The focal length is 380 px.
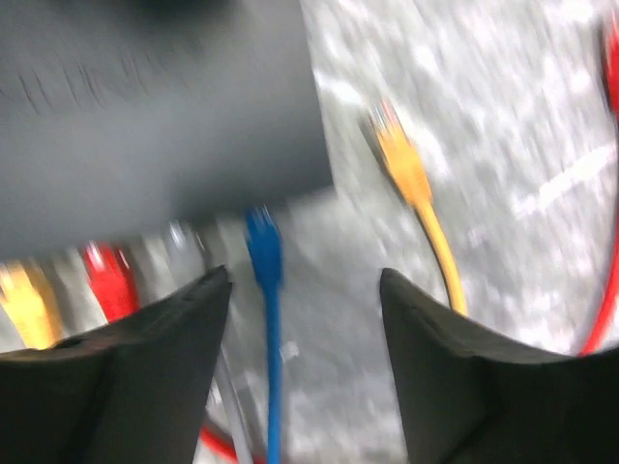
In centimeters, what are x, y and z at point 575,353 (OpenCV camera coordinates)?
(14.0, 6.7, 20.4)

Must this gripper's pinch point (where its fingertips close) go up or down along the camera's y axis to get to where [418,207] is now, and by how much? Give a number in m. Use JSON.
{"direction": "up", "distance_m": 0.028}

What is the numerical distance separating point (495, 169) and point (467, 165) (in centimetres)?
1.4

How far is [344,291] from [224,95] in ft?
0.316

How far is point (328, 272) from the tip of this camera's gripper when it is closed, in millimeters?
21

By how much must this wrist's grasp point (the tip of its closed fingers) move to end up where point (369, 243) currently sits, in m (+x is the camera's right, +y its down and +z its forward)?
(0.029, -0.013, 0.018)

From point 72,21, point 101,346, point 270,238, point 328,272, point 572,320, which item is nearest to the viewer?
point 101,346

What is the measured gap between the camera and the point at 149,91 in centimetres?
11.5

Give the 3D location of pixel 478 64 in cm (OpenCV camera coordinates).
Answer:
(6.7, -6.8, 15.6)

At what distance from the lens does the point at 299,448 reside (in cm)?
18.8

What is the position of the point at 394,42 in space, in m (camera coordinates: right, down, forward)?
(0.030, -0.074, 0.148)

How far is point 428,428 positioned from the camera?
0.085 meters

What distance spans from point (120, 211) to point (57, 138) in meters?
0.028

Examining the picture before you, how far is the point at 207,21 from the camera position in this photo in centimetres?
11.3

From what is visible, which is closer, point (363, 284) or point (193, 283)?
point (193, 283)

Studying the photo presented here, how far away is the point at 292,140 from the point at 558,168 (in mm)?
129

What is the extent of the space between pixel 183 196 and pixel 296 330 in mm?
81

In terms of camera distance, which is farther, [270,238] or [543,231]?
[543,231]

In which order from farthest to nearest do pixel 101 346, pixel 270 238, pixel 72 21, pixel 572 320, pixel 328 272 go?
1. pixel 572 320
2. pixel 328 272
3. pixel 270 238
4. pixel 72 21
5. pixel 101 346

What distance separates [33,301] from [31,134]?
5.8 cm

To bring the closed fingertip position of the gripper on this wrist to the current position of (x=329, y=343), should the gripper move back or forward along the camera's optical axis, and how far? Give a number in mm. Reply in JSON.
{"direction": "forward", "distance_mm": 27}

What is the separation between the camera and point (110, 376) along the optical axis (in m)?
0.066

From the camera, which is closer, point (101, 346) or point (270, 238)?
point (101, 346)

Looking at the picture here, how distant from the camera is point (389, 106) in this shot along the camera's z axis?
154 millimetres

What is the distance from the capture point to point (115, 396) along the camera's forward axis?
68mm

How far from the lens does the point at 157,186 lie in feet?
0.401

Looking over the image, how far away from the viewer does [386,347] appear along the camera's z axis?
7.17 inches
